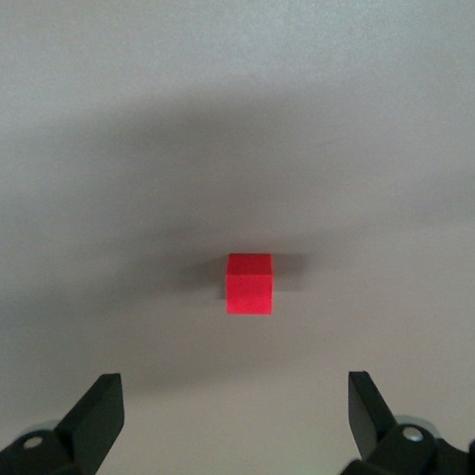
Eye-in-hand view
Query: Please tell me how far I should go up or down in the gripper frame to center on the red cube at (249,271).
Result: Up 0.021 meters.
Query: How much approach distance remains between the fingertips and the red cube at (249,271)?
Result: 0.127 meters.
